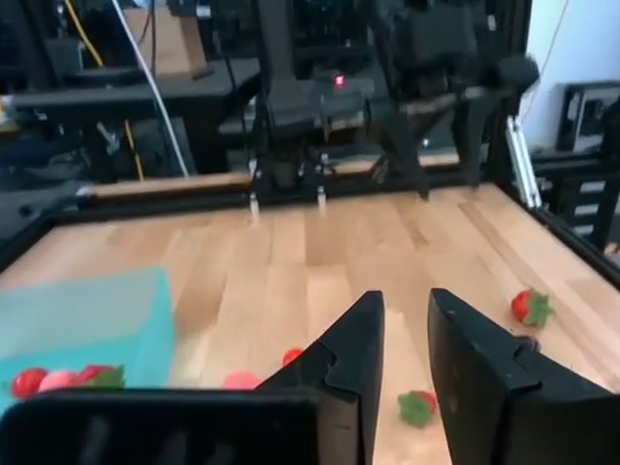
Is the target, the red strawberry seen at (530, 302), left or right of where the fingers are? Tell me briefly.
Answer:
Right, I think.
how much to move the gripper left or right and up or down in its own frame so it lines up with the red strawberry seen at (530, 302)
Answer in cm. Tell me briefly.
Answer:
Shift 14.1 cm to the right and 13.8 cm down.
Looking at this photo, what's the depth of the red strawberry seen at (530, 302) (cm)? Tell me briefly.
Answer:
About 39.5 cm.
